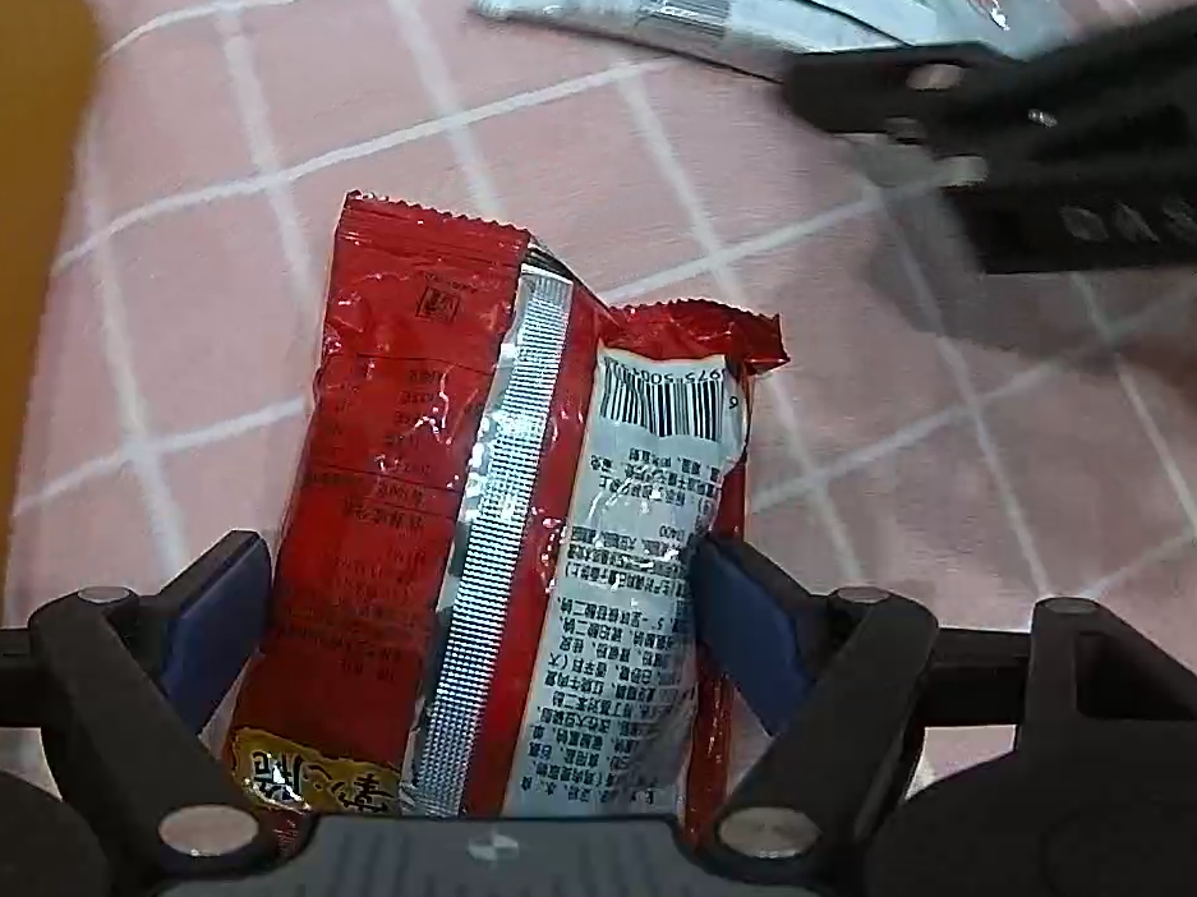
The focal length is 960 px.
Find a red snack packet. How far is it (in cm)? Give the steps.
Position in the image: (519, 456)
Endpoints: (294, 497), (685, 580)
Apparent span = √((685 − 294)² + (580 − 497)²) = 400 px
Real span ≈ 5.7 cm
Distance from the camera = focal length × real span ÷ apparent span = 960 × 5.7 ÷ 400 = 13.7 cm
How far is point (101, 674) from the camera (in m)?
0.080
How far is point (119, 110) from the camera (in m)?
0.182
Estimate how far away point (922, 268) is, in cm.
17.2
